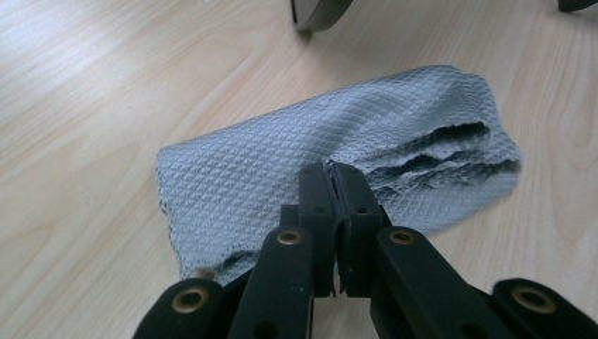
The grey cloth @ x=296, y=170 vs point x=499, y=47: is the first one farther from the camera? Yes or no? No
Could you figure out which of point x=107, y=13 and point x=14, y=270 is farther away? Point x=107, y=13
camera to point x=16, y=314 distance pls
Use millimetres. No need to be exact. 97 millimeters
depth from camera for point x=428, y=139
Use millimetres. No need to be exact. 111 millimeters
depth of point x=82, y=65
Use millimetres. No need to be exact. 149 millimeters
